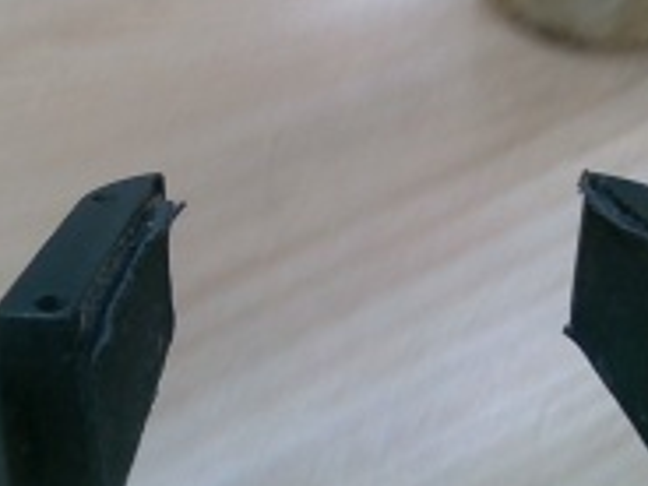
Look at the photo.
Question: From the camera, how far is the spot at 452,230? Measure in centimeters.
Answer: approximately 19.8 centimeters

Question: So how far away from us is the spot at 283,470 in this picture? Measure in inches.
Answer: approximately 6.6 inches

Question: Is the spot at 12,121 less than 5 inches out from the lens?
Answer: no

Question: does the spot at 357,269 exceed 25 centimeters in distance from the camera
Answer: no

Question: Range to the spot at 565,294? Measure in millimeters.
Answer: approximately 189 millimeters

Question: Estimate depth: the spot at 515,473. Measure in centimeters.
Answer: approximately 16.9 centimeters

